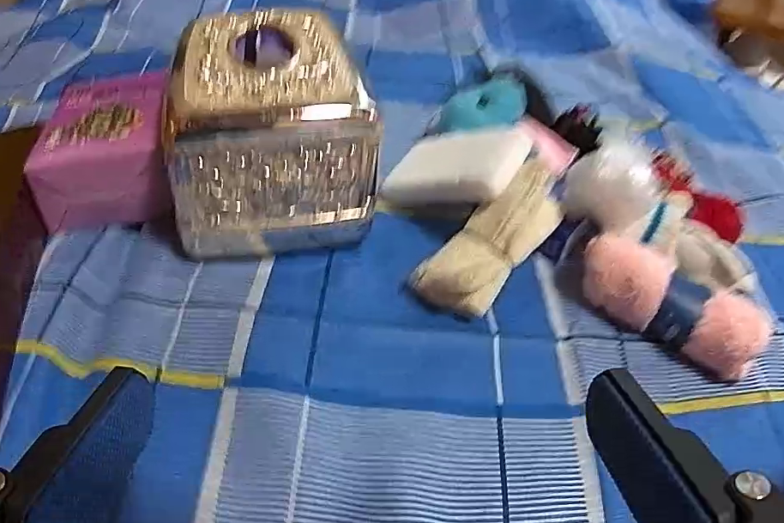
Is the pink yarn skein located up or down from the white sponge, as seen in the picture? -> down
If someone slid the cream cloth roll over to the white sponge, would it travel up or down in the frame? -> up
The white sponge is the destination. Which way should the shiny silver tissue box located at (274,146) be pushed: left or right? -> right
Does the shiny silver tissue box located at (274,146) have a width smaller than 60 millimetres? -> No
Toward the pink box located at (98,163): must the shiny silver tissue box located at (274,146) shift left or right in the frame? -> left
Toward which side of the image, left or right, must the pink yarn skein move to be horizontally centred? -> left
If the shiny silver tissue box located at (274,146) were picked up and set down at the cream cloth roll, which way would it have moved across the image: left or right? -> right
